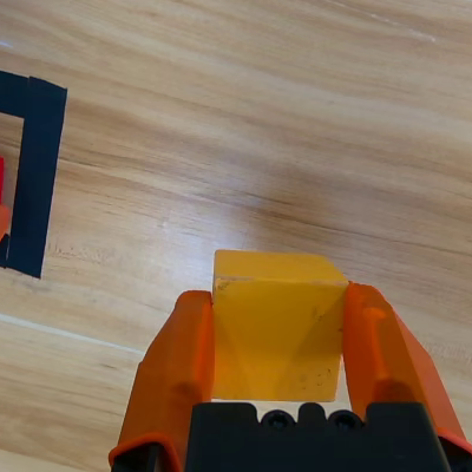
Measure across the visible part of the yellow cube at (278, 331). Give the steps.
Actual size ≈ 4.8 cm
Edge pixels: (277, 399), (281, 254)
Apparent size = √((281 - 277)² + (399 - 254)²) = 145 px
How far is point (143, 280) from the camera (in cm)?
25.5
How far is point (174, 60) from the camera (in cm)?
22.4
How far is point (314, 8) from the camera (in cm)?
21.5
